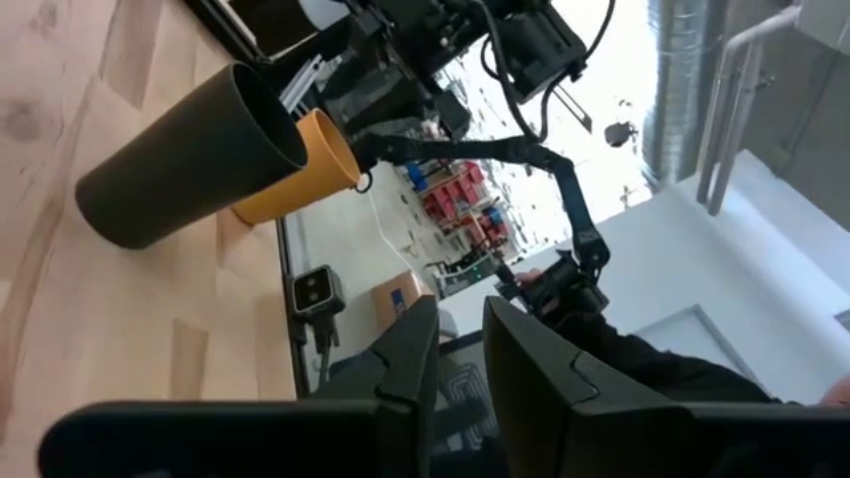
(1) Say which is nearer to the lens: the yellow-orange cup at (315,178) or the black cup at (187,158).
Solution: The black cup
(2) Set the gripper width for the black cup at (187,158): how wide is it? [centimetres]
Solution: 6.4 cm
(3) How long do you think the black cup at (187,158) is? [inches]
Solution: 5.7 in
